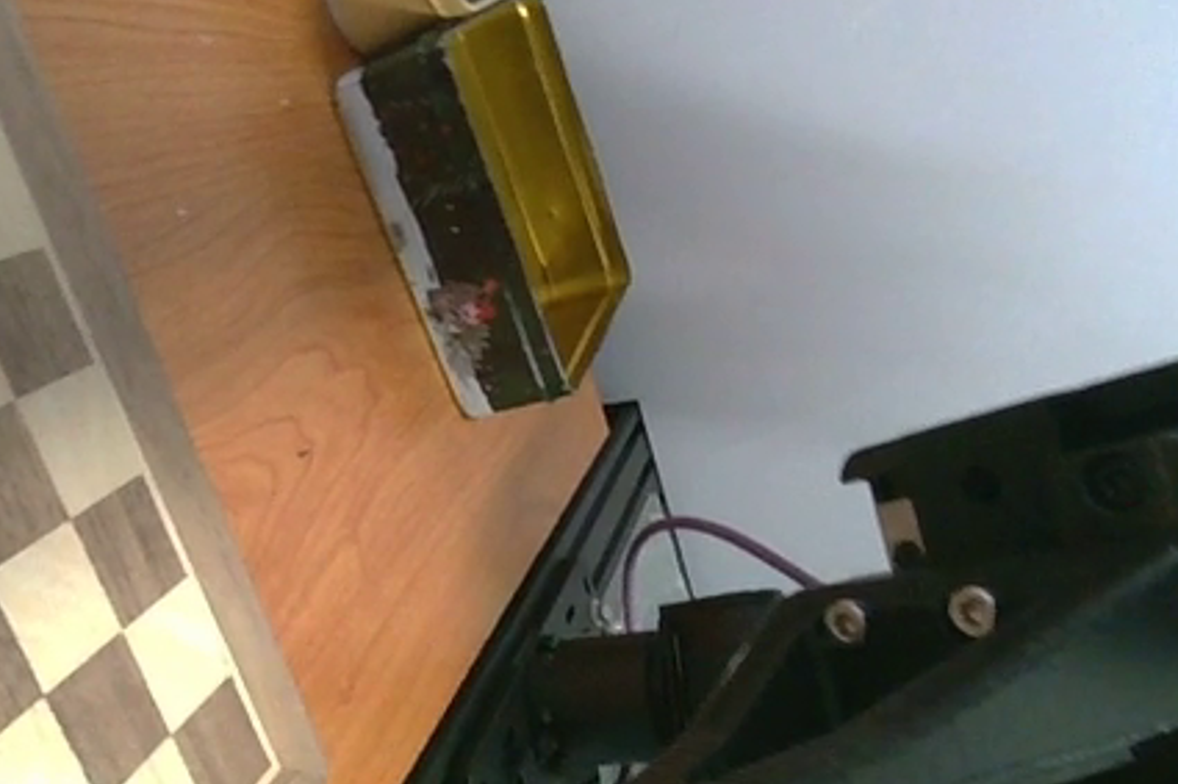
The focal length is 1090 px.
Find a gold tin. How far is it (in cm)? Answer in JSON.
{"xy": [467, 126], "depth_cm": 45.2}
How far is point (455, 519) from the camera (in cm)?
50.2
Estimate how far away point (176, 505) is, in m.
0.293
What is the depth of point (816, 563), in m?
0.802
